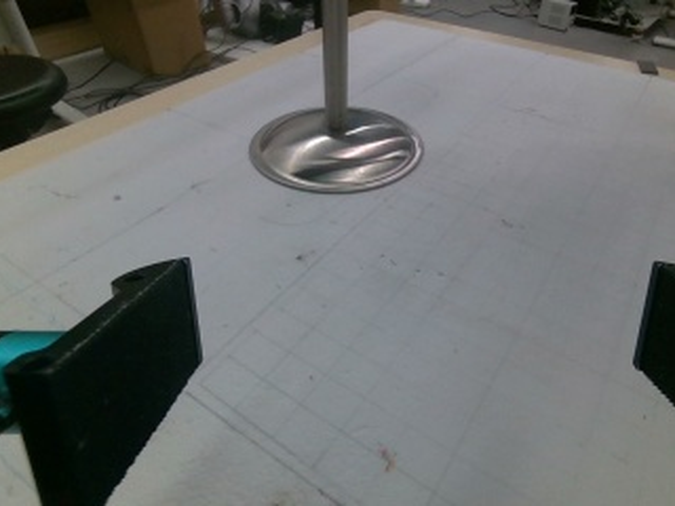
point x=526, y=262 behind point x=545, y=391 (depth): 69 millimeters
estimated 3D distance, point x=507, y=329 to point x=526, y=262: 61 millimeters
larger camera distance point x=507, y=329 or point x=138, y=403: point x=507, y=329
